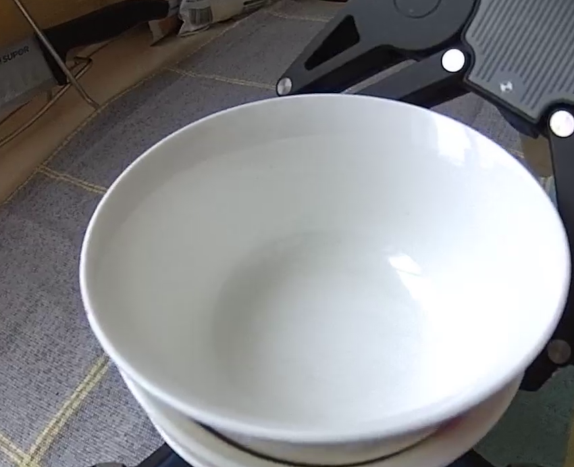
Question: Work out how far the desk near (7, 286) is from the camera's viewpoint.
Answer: 0.253 m

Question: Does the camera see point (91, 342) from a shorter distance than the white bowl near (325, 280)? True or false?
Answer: false

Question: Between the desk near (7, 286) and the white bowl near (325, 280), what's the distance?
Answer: 0.199 m

